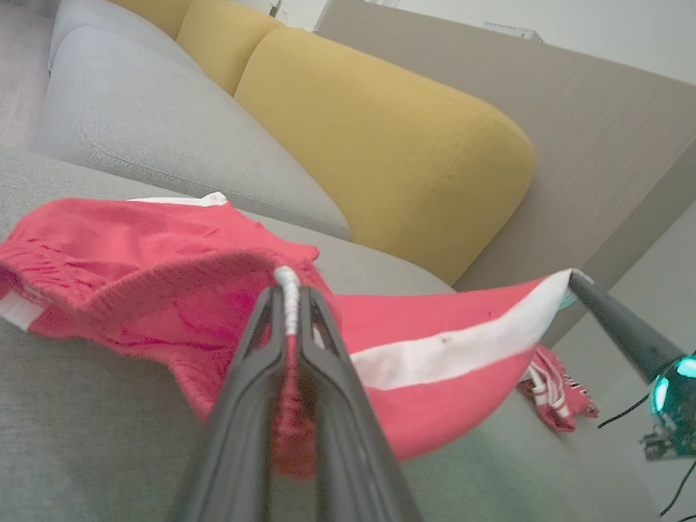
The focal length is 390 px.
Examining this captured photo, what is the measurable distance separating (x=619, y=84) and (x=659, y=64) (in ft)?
0.928

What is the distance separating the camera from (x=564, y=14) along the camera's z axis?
122.2cm

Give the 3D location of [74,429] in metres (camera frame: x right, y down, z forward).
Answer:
(-0.116, 0.072, 0.150)

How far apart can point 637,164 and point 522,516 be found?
787 millimetres

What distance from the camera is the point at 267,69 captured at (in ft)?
4.537

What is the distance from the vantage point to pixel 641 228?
2.973 feet

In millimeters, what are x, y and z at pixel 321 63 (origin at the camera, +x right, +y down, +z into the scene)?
(-77, -580, 1160)

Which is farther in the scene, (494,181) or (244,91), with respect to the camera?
(244,91)

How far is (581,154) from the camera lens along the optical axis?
2.991 ft

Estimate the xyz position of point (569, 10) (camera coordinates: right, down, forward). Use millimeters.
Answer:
(636, -726, 1214)

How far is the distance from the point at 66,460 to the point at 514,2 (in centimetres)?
165.0

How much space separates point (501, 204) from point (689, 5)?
681 millimetres

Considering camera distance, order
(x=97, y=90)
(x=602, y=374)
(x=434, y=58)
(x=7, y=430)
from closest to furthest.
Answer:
(x=7, y=430), (x=97, y=90), (x=602, y=374), (x=434, y=58)

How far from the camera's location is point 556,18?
1240mm

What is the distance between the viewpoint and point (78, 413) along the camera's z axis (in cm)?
15.5

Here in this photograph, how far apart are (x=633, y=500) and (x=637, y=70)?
805 mm

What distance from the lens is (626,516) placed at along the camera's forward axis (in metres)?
0.398

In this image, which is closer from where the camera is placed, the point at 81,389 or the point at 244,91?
the point at 81,389

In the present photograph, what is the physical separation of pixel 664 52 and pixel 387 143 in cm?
73.4

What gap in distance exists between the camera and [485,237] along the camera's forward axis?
969 mm

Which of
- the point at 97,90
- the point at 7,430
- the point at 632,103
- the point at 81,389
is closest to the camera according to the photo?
the point at 7,430

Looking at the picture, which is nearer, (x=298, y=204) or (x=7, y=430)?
(x=7, y=430)

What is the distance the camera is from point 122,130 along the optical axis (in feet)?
1.807
